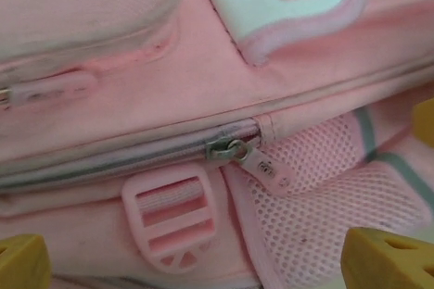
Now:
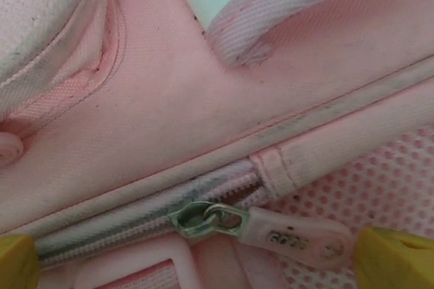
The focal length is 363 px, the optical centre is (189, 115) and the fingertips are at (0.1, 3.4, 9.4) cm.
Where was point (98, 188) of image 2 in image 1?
[160, 122]
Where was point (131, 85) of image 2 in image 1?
[184, 61]
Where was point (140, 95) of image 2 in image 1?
[192, 70]
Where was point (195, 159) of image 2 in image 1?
[224, 113]
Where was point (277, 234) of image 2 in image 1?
[264, 165]
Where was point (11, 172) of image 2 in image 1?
[87, 103]
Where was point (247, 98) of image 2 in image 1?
[255, 83]
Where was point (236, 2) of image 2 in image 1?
[264, 29]
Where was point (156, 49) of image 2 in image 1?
[202, 44]
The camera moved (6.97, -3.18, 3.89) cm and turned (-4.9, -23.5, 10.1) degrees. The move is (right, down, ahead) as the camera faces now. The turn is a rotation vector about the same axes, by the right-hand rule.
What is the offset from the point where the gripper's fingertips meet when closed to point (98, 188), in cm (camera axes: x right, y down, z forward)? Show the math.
Same point in image 1: (160, 122)
Lens distortion: small
With the camera's turn undone = (160, 122) rotated by (4.9, 23.5, -10.1) degrees = (312, 82)
Parallax in x = 312 − 98 = 214 px
Pixels from centre = 312 − 189 = 123 px
Depth = (focal length × move right − pixels from centre × move ahead) ÷ parallax = (363 × 6.97 − 123 × 3.89) ÷ 214 = (2530.11 − 478.47) ÷ 214 = 2051.64 ÷ 214 = 9.6 cm
Right of the camera = (x − centre x) × depth ÷ focal length = (98 − 189) × 9.6 ÷ 363 = -2.4 cm
Down from the camera = (y − centre y) × depth ÷ focal length = (188 − 115) × 9.6 ÷ 363 = 1.9 cm
From the fingertips = (right, down, depth) − fingertips = (-2.4, 1.9, 9.6) − (0.1, 3.4, 9.4) = (-2.5, -1.5, 0.2) cm
Is that point where the fingertips would close? maybe
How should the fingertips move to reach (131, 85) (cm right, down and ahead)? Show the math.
Same point in image 1: (184, 61)
Lens distortion: small
With the camera's turn undone = (184, 61) rotated by (4.9, 23.5, -10.1) degrees = (328, 11)
Parallax in x = 328 − 131 = 197 px
Pixels from centre = 328 − 189 = 139 px
Depth = (focal length × move right − pixels from centre × move ahead) ÷ parallax = (363 × 6.97 − 139 × 3.89) ÷ 197 = (2530.11 − 540.71) ÷ 197 = 1989.4 ÷ 197 = 10.1 cm
Right of the camera = (x − centre x) × depth ÷ focal length = (131 − 189) × 10.1 ÷ 363 = -1.6 cm
Down from the camera = (y − centre y) × depth ÷ focal length = (85 − 115) × 10.1 ÷ 363 = -0.8 cm
From the fingertips = (right, down, depth) − fingertips = (-1.6, -0.8, 10.1) − (0.1, 3.4, 9.4) = (-1.7, -4.2, 0.7) cm
Is that point where the fingertips would close? no
